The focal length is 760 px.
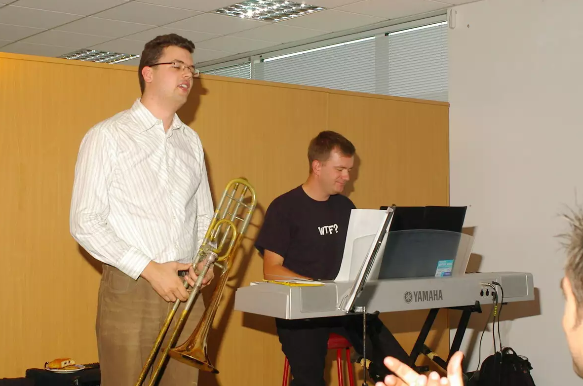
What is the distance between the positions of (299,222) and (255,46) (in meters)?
3.95

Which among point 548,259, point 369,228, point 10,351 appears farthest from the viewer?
point 548,259

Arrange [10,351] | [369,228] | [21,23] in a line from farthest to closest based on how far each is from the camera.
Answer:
[21,23]
[10,351]
[369,228]

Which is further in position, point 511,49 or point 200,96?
point 511,49

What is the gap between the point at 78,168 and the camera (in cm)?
267

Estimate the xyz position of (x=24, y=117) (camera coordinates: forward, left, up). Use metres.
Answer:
(3.26, 1.16, 0.33)

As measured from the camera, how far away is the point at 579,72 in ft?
15.0

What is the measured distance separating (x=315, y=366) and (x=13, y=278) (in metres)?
1.34

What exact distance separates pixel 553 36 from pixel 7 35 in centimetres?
440

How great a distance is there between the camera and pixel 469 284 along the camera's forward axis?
2.85 metres

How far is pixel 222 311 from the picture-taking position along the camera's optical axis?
382cm

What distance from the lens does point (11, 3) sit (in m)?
5.50

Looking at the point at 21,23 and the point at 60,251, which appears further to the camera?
the point at 21,23

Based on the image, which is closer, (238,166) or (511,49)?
(238,166)

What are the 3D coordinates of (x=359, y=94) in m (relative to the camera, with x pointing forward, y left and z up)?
(4.47, -0.39, 0.57)

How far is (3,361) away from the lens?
3156mm

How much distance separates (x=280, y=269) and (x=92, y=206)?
96 centimetres

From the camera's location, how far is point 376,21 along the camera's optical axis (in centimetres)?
607

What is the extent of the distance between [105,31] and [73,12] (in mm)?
626

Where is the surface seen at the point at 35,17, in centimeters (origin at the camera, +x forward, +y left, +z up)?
(586, 200, 137)

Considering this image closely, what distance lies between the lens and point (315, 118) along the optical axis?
14.0ft

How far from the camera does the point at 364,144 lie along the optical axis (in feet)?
14.8

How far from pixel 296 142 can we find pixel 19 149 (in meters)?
1.53
